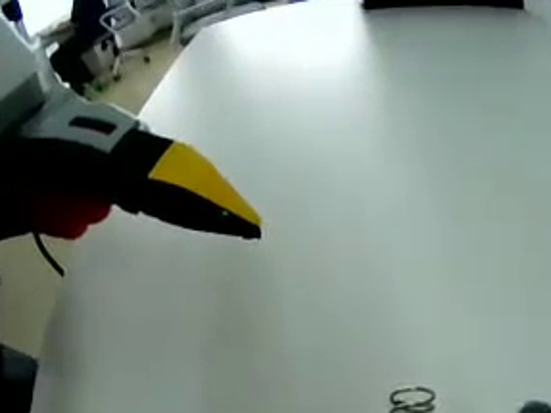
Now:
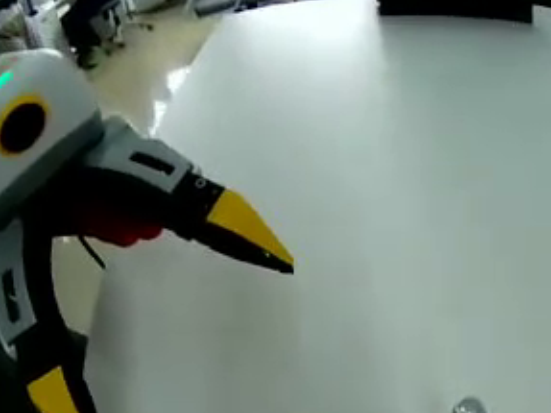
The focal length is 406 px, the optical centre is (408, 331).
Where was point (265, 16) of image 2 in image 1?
[245, 18]
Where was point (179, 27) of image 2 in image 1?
[166, 57]
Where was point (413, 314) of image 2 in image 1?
[431, 296]
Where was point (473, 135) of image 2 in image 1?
[480, 105]
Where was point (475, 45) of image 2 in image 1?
[469, 28]
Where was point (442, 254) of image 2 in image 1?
[460, 226]
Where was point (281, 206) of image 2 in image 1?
[263, 188]
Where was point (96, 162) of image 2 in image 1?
[33, 132]
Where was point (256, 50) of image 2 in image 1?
[238, 49]
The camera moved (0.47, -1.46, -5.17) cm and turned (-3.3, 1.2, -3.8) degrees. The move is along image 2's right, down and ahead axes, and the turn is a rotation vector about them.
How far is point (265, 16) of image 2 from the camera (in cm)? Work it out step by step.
Same point in image 1: (245, 18)
Lens distortion: too large to triangulate
Depth by eye ≈ 43.3 cm
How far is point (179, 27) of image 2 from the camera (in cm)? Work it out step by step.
Same point in image 1: (166, 57)
Lens distortion: too large to triangulate
Depth by eye ≈ 202.9 cm
